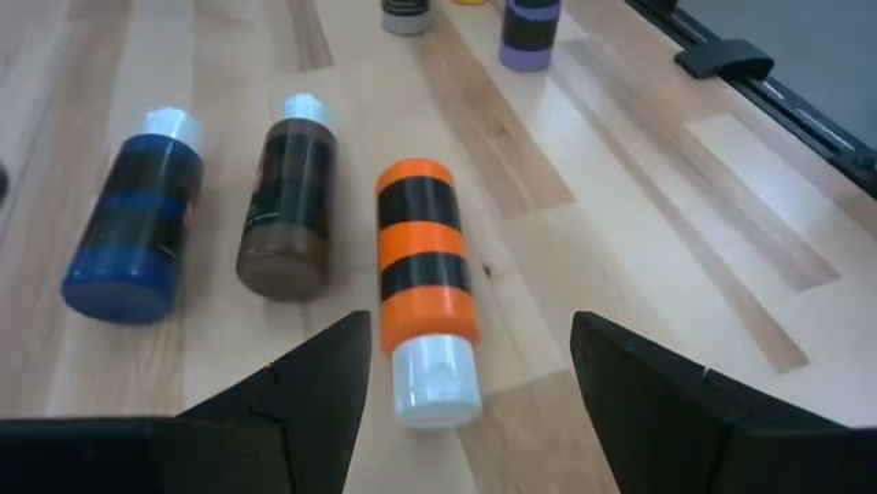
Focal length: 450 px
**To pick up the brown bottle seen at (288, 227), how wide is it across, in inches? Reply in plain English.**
The width across the brown bottle seen at (288, 227) works out to 1.1 in.

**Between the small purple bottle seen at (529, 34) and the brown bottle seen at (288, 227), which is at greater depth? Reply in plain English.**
Of the small purple bottle seen at (529, 34) and the brown bottle seen at (288, 227), the camera is farther from the small purple bottle.

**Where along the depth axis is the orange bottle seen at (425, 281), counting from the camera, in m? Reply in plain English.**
Along the camera's viewing axis, the orange bottle seen at (425, 281) is 0.146 m out.

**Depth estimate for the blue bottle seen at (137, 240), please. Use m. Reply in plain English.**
The estimated depth of the blue bottle seen at (137, 240) from the camera is 0.157 m.

